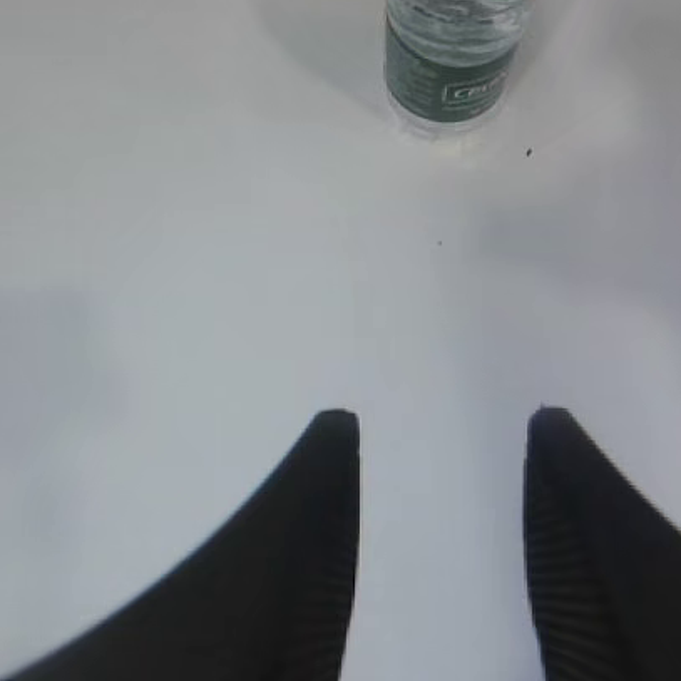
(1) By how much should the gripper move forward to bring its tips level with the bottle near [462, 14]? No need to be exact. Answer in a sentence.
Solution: The fingertips would come level with the bottle near [462, 14] after a forward move of 0.22 m.
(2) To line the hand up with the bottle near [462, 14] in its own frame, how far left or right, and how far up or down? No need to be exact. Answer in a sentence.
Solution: The sideways and vertical offset from the gripper's axis to the bottle near [462, 14] is 0.01 m right and 0.04 m up.
